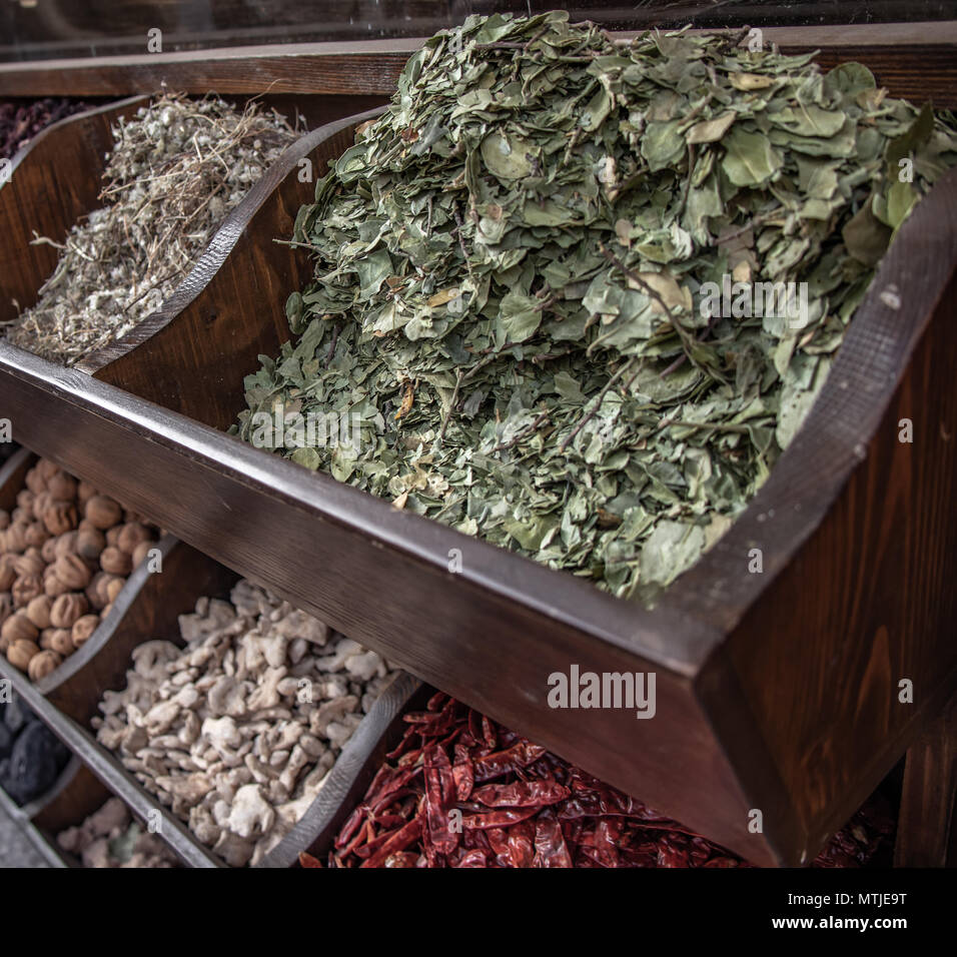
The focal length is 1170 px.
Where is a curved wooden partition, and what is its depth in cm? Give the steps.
Pixel: (227, 295)
Opposite edges: (157, 402), (375, 108)
Apparent size = sqrt((375 - 157)**2 + (402 - 108)**2) = 366 px
True size ~ 29.2 cm
Depth = focal length * true size / apparent size = 1170 * 29.2 / 366 = 93.3 cm
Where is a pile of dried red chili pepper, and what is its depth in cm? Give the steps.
Pixel: (526, 806)
Opposite edges: (369, 791), (874, 848)
Apparent size = sqrt((874 - 369)**2 + (848 - 791)**2) = 508 px
True size ~ 39.1 cm
Depth = focal length * true size / apparent size = 1170 * 39.1 / 508 = 90.1 cm
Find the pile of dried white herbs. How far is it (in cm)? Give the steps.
Pixel: (148, 219)
Opposite edges: (38, 354), (249, 102)
Apparent size = sqrt((249 - 38)**2 + (354 - 102)**2) = 329 px
True size ~ 31.0 cm
Depth = focal length * true size / apparent size = 1170 * 31.0 / 329 = 110.2 cm
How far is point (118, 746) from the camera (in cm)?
114.8
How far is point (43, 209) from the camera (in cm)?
125.5
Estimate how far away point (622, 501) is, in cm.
71.3
